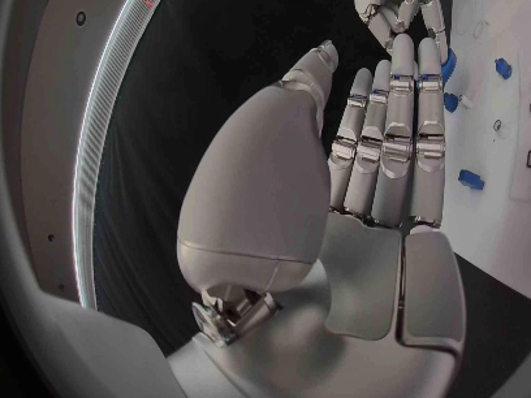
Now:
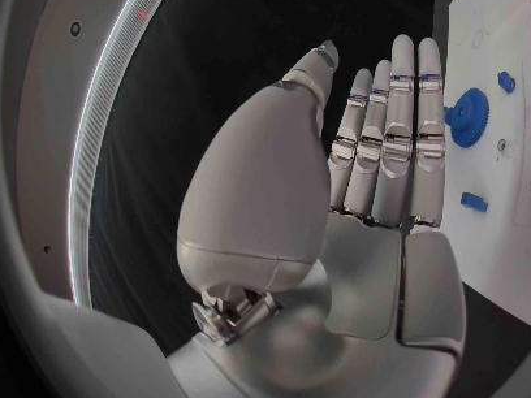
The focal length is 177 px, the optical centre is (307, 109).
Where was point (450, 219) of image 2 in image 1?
[450, 198]
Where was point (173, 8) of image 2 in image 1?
out of view
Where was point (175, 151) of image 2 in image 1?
[180, 137]
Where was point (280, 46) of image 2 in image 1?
[286, 34]
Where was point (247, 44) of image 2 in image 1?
[253, 32]
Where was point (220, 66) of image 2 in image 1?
[226, 54]
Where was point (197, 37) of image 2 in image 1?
[202, 25]
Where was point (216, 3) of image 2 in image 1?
out of view
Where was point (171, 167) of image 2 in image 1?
[176, 152]
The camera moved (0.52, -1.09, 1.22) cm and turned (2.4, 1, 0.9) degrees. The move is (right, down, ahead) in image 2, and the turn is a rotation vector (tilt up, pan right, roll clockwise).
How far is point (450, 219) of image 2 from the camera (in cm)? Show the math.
Same point in image 1: (450, 198)
Lens distortion: too large to triangulate
Depth ~ 14.8 cm
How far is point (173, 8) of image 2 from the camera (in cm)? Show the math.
Same point in image 1: out of view, so can't triangulate
Depth ~ 82.2 cm
